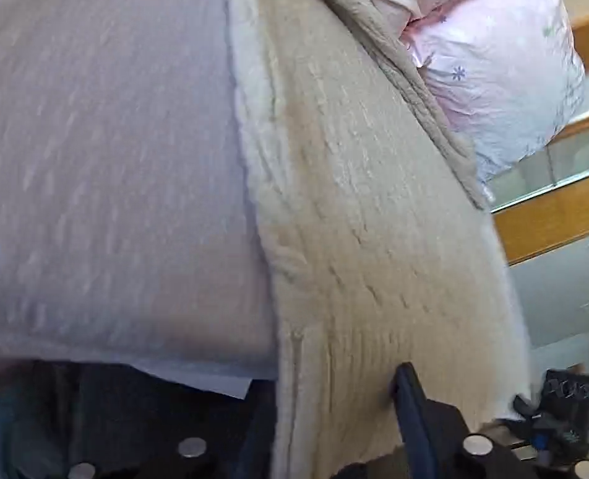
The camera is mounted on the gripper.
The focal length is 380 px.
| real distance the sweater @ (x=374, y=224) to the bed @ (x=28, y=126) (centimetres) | 12 |
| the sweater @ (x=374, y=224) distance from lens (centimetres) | 14 |
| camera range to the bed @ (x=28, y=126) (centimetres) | 5 |
